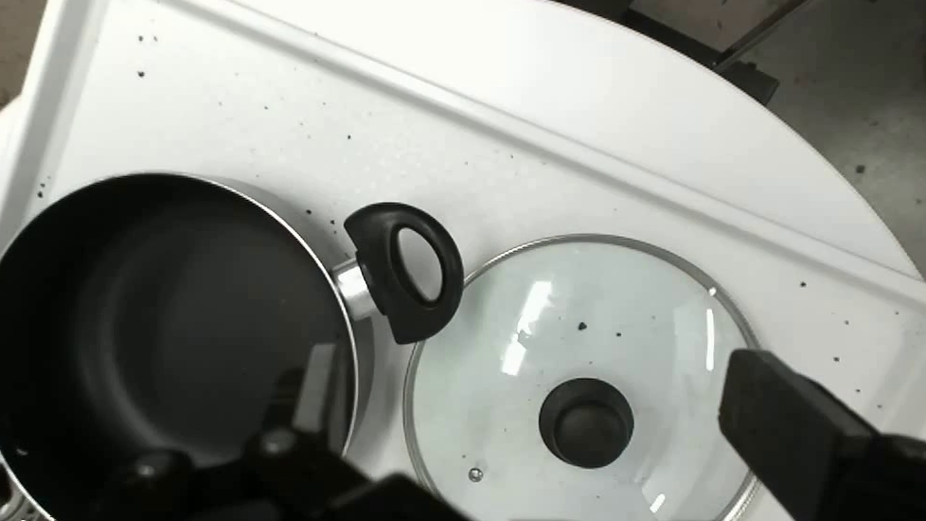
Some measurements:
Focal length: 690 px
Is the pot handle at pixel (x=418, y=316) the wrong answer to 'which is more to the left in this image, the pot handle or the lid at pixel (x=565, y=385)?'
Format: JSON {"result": "no"}
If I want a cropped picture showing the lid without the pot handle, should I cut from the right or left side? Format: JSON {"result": "left"}
